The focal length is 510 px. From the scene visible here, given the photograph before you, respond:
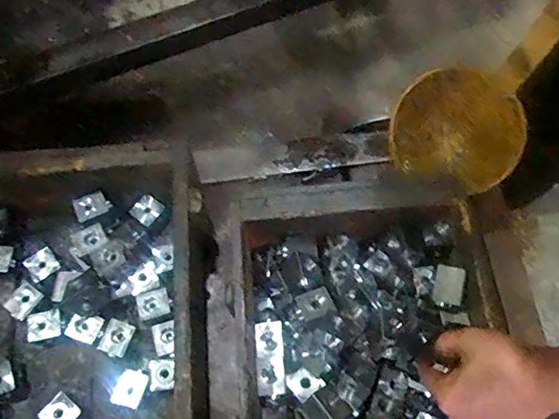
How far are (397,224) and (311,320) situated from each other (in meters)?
0.138

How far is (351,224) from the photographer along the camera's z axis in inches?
21.25

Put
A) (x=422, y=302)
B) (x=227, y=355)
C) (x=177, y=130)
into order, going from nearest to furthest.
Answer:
(x=422, y=302) → (x=227, y=355) → (x=177, y=130)

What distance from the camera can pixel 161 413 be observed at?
55.1cm

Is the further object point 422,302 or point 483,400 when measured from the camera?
point 422,302

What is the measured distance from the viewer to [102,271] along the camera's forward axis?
0.552 m

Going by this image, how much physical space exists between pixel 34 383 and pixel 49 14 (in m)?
0.702

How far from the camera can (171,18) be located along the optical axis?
0.813 metres

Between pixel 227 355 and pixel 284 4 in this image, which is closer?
pixel 227 355

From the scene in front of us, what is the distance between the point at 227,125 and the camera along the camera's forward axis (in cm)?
88.1

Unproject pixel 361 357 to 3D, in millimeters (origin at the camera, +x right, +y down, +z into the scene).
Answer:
(78, 140, 480)

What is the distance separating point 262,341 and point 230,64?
54.8 centimetres

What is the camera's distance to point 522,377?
362mm

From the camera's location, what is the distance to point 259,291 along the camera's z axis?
0.546 m

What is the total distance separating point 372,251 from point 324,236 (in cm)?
5.3

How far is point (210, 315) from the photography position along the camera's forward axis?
0.623 meters

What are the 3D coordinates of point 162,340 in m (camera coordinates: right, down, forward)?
(-0.125, 0.140, 0.549)

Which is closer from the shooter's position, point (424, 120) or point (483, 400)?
point (483, 400)

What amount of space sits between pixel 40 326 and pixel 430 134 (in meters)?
0.504

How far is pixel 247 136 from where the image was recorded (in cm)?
87.4

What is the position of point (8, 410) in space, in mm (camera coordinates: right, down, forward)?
(-286, 212, 545)

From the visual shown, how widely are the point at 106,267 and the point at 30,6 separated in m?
0.635

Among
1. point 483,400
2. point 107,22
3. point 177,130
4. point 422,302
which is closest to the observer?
point 483,400
